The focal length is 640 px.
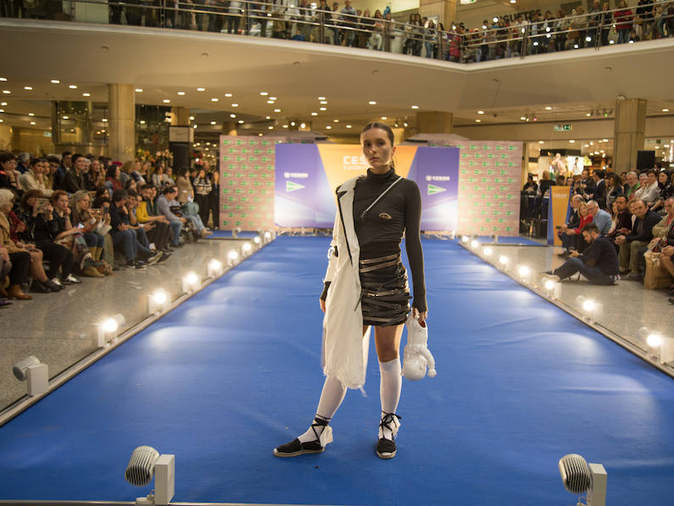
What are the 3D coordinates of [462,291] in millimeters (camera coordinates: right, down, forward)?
(1521, 463, 7658)

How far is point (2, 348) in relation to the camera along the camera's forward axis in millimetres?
4715

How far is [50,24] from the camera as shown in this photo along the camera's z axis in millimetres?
14053

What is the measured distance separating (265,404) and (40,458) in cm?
120

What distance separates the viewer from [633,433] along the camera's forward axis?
3.35m

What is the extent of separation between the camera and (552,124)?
83.5ft

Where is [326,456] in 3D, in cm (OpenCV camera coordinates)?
(-5, 95, 299)

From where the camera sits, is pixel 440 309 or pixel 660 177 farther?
pixel 660 177

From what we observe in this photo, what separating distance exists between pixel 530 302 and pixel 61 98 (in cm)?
2001

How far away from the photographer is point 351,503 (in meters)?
2.54

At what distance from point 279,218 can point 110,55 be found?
5.70 m

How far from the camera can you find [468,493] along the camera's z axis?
8.71ft

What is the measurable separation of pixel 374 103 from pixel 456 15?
5.93m

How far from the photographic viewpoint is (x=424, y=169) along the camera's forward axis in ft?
47.9

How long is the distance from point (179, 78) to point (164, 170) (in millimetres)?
4642

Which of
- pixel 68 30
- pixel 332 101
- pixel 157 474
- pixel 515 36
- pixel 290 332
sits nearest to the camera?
pixel 157 474

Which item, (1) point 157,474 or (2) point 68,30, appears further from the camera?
(2) point 68,30

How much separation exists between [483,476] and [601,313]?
4094 mm

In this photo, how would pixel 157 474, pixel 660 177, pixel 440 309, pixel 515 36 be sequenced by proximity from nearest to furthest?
pixel 157 474 < pixel 440 309 < pixel 660 177 < pixel 515 36

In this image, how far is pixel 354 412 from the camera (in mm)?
3600

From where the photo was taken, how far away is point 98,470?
2.83 meters

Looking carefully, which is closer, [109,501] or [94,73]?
[109,501]

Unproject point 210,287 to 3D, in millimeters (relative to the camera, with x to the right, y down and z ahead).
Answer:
(-1491, 402, 7550)
